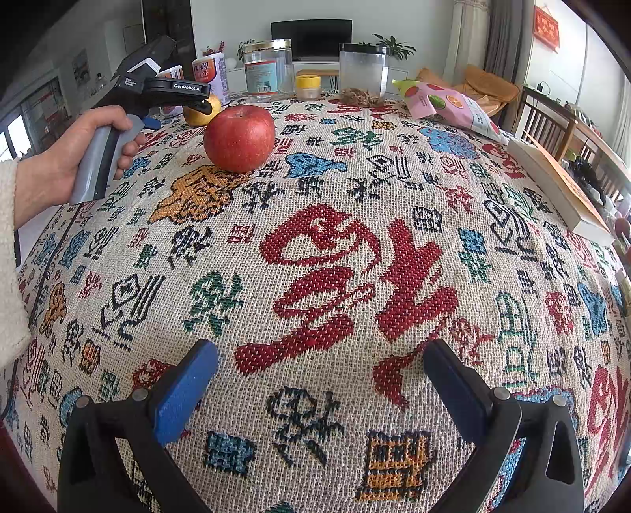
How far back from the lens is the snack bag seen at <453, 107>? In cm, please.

The snack bag seen at <453, 107> has a depth from the camera of 26.7 centimetres.

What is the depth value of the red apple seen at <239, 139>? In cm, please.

Seen from the camera, the red apple seen at <239, 139> lies at a depth of 16.4 centimetres.

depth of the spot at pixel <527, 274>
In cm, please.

The depth at the spot at pixel <527, 274> is 13.2 centimetres.

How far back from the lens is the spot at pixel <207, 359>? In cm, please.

The spot at pixel <207, 359> appears at a camera distance of 9.3 centimetres.

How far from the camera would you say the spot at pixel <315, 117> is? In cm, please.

In camera coordinates, the spot at pixel <315, 117> has a depth of 28.8 centimetres.

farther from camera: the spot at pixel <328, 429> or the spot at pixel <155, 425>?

Seen from the camera, of the spot at pixel <328, 429> and the spot at pixel <155, 425> the further one is the spot at pixel <328, 429>.

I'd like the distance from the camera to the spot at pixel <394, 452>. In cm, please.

The spot at pixel <394, 452> lies at roughly 7.9 centimetres from the camera.

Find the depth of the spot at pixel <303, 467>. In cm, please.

The range from the camera to the spot at pixel <303, 467> is 7.6 centimetres.

